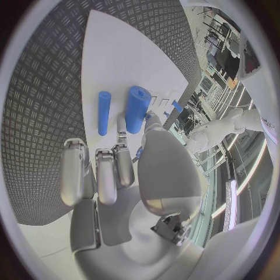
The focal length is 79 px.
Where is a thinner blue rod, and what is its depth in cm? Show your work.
Position in the image: (102, 112)
Edge pixels: (104, 91), (104, 135)
Size in the image = 135 − 91 = 44 px
Real size ≈ 4.9 cm
Distance from the camera = focal length × real size / size in the image = 79 × 4.9 / 44 = 8.8 cm
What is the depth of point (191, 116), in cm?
137.4
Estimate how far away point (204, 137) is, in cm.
30.5
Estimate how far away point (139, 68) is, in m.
0.092
